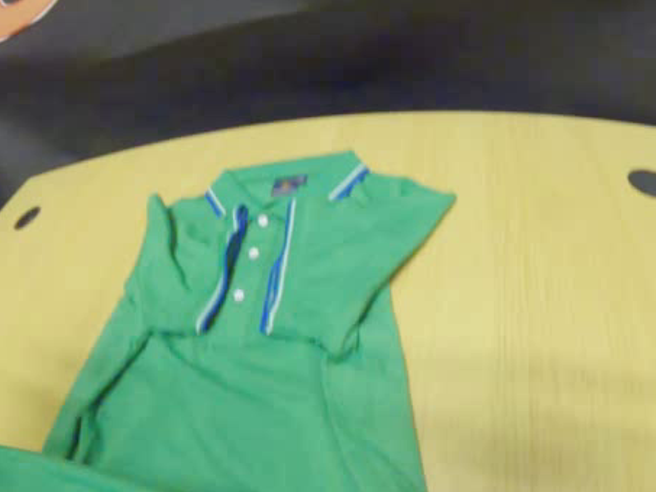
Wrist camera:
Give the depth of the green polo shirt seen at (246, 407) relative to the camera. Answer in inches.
Roughly 11.3 in.
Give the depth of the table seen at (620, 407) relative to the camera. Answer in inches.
Roughly 9.1 in.
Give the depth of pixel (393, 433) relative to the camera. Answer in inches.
Roughly 9.9 in.
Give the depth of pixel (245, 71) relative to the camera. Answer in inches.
Roughly 24.4 in.
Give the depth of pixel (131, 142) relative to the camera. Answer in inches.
Roughly 30.5 in.
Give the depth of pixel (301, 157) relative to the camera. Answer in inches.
Roughly 21.5 in.
